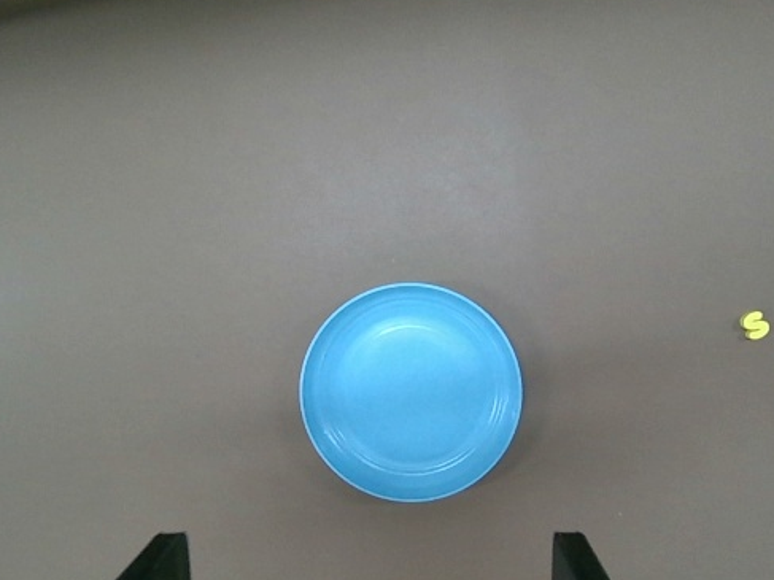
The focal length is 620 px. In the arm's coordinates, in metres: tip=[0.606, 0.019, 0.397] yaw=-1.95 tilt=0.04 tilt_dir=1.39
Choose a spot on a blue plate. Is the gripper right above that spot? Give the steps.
Blue plate: pixel (412, 386)
Going straight down, the gripper lands at: (419, 339)
Error right in the image ~ -0.008 m
Error up in the image ~ -0.043 m
Image right, in the arm's axes = (cos(yaw), sin(yaw)) = (cos(-1.95), sin(-1.95)) = (-0.370, -0.929)
Image up, in the arm's axes = (-sin(yaw), cos(yaw)) = (0.929, -0.370)
Move = error right * image right + error up * image up = -0.008 * (-0.370, -0.929) + (-0.043) * (0.929, -0.370) = (-0.037, 0.023) m
Goal = tip + move = (0.606, 0.019) + (-0.037, 0.023) = (0.569, 0.042) m
Distance to move = sqrt((-0.037)**2 + 0.023**2) = 0.044 m
Lined up (within 0.02 m)? 0.044 >= 0.02, so no
